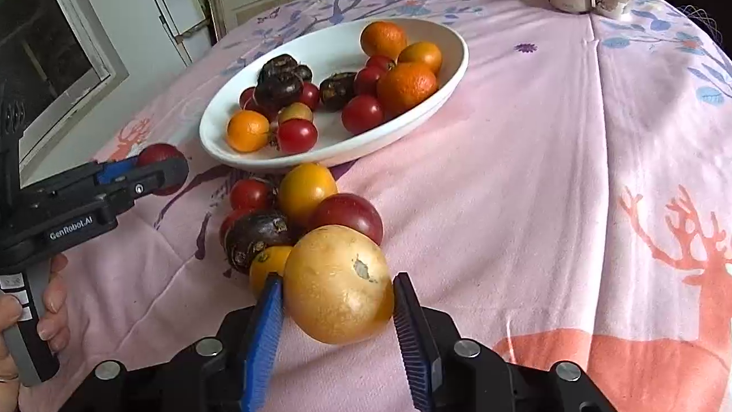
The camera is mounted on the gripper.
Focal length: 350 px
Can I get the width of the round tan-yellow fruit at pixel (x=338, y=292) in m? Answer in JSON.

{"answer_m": 0.037}

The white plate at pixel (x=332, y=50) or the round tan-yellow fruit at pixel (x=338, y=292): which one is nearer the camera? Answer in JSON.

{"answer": "round tan-yellow fruit"}

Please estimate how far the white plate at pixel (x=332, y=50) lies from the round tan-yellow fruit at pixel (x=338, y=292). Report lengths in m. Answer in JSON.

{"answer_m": 0.349}

